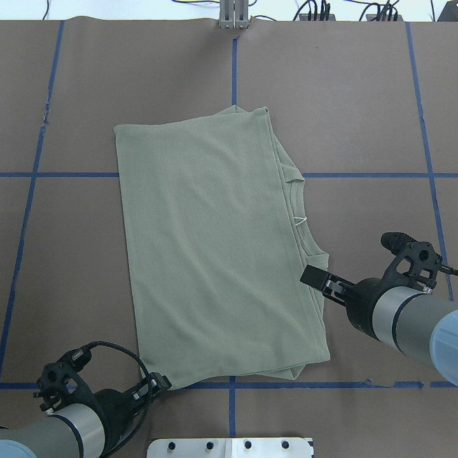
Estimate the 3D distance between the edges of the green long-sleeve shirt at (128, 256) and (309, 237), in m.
0.341
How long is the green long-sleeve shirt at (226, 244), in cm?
52.8
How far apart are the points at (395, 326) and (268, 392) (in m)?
0.340
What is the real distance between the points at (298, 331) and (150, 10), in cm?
93.5
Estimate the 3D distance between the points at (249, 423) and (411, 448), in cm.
26.9
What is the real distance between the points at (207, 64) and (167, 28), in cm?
14.2
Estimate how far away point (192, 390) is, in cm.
75.6
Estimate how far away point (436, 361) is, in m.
0.435
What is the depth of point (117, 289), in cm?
81.6
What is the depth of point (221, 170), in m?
0.889
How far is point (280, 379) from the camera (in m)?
0.761
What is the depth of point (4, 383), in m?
0.757
